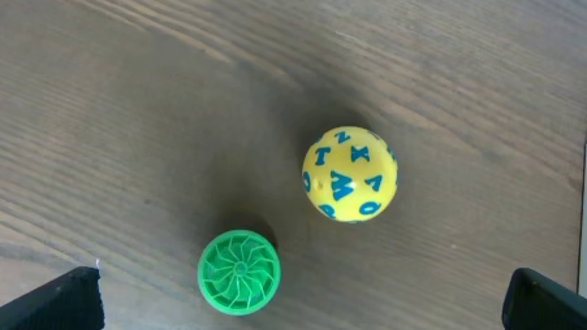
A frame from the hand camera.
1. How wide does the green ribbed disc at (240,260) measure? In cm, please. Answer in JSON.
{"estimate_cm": 5.1}
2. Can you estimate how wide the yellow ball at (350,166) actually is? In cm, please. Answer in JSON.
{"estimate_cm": 6.1}
